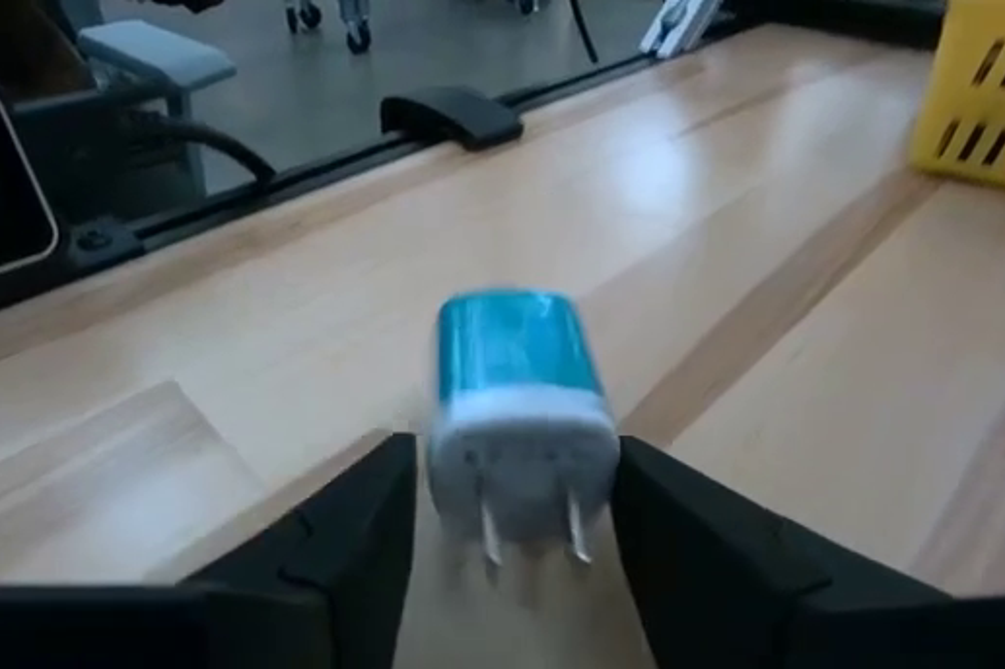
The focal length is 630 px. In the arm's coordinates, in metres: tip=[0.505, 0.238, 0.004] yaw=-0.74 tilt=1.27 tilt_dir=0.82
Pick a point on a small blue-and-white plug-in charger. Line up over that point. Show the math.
Small blue-and-white plug-in charger: at (525, 436)
Spot straight below the gripper: (516, 461)
Gap right in the image ~ 0.000 m
Gap up in the image ~ -0.008 m (as if seen from straight overhead; perspective puts the point's pixel above the landing spot)
Image right, in the arm's axes = (cos(yaw), sin(yaw)) = (cos(-0.74), sin(-0.74)) = (0.738, -0.674)
Image up, in the arm's axes = (-sin(yaw), cos(yaw)) = (0.674, 0.738)
Move = gap right * image right + gap up * image up = 0.000 * (0.738, -0.674) + (-0.008) * (0.674, 0.738) = (-0.005, -0.006) m
New position = tip + move = (0.505, 0.238) + (-0.005, -0.006) = (0.500, 0.232) m
Length of the move = sqrt((-0.005)**2 + (-0.006)**2) = 0.008 m
Lined up before moving (within 0.02 m)? 0.008 < 0.02, so yes
